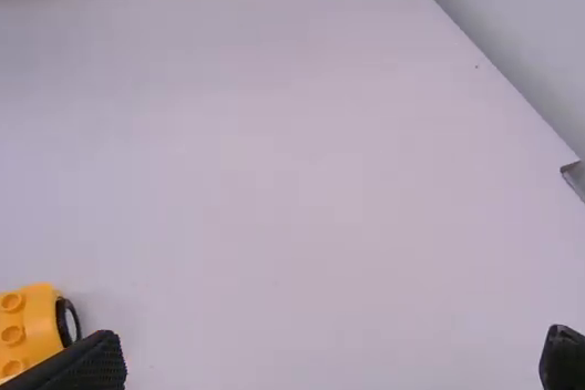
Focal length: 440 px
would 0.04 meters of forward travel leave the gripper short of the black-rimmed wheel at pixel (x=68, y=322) Yes
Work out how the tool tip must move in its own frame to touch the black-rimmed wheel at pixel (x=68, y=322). 13.0 centimeters to the left, 7.8 centimeters down, 9.3 centimeters forward
